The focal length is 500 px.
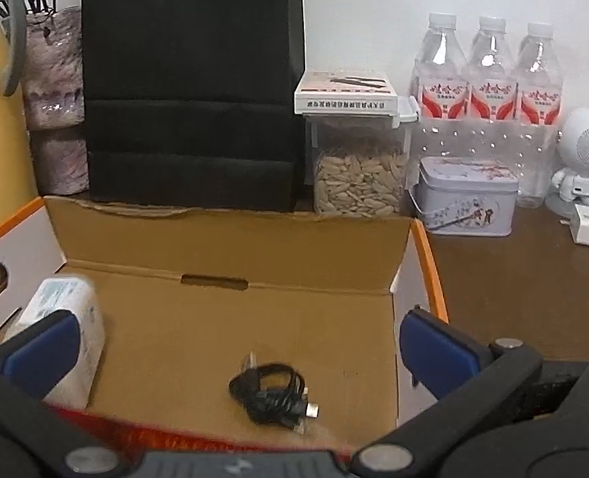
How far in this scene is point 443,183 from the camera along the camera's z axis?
0.500m

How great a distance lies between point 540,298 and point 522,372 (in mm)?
371

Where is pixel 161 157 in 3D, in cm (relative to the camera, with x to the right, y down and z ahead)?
(-15.3, -9.3, 55.7)

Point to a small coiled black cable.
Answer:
[273,389]

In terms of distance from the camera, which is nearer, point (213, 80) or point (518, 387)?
point (518, 387)

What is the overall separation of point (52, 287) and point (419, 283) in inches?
9.34

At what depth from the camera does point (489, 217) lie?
509mm

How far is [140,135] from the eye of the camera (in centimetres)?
55.0

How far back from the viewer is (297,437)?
28.0 centimetres

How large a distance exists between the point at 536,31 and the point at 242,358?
19.13 inches

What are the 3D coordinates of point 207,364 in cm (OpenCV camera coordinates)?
(-5.9, 8.7, 33.7)

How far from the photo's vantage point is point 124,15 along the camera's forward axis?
0.496 metres

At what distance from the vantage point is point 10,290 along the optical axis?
1.181 feet

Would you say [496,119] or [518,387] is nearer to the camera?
[518,387]

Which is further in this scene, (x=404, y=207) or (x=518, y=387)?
(x=404, y=207)

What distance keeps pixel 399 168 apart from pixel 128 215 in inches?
10.99

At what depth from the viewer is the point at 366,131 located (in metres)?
0.501

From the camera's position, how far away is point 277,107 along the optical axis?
508 millimetres
